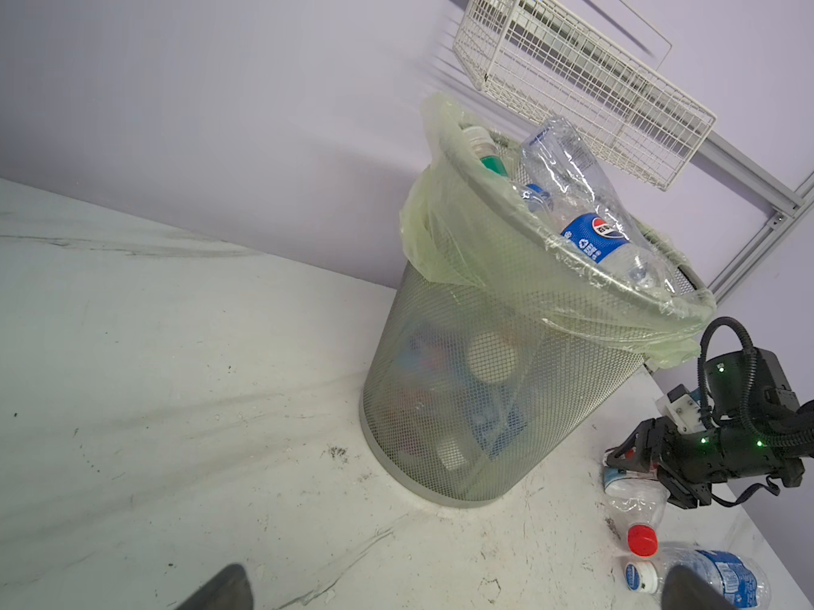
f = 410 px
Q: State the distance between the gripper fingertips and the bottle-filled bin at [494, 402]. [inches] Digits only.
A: 9.8
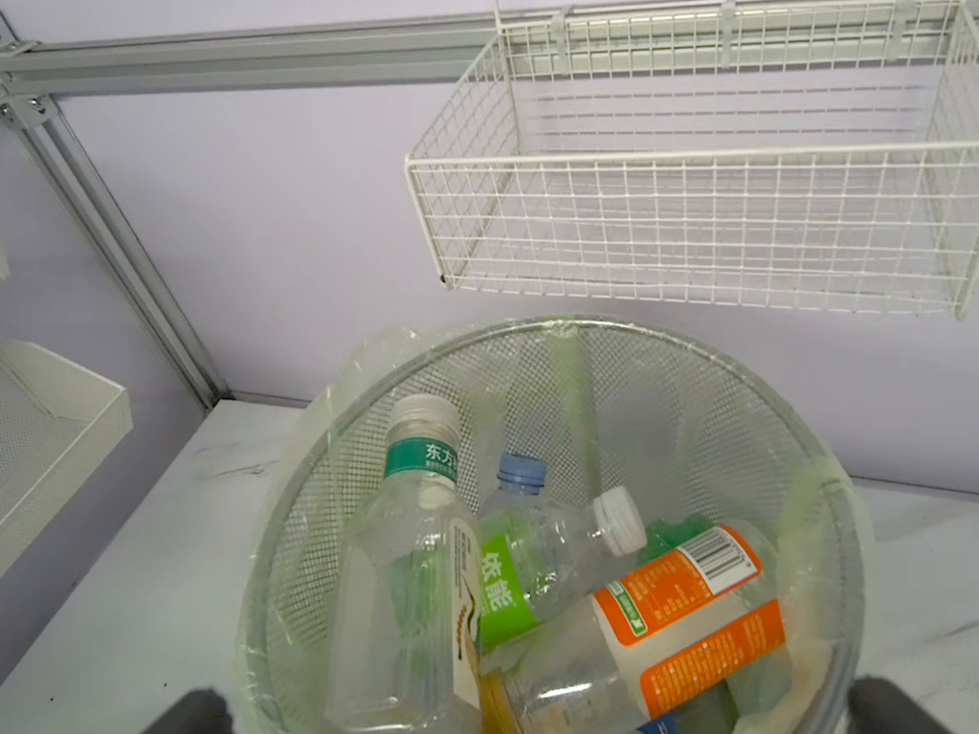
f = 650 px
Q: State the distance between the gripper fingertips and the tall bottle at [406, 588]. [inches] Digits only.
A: 8.1
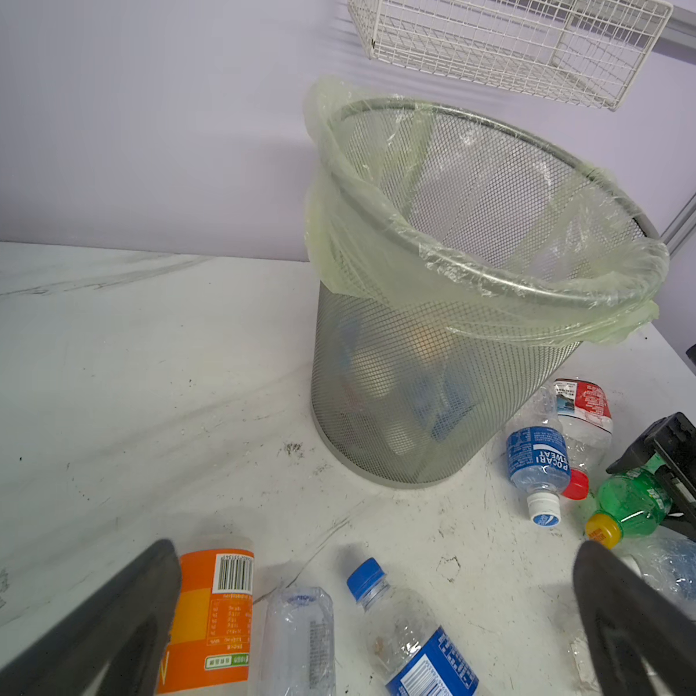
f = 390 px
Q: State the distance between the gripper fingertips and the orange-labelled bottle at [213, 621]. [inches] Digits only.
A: 9.4
